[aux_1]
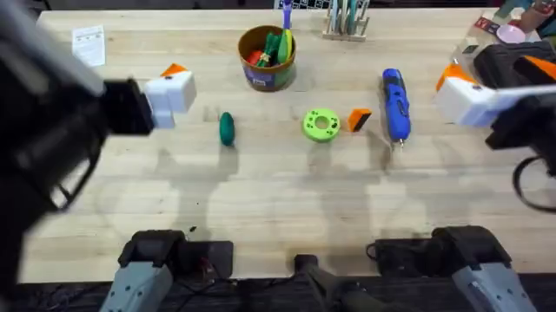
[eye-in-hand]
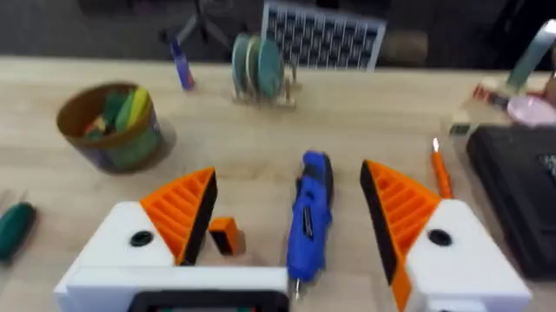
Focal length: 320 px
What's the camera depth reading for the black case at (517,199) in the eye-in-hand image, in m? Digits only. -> 0.415
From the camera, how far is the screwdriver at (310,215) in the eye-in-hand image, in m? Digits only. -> 0.424
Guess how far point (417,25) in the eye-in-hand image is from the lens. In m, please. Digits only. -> 2.414
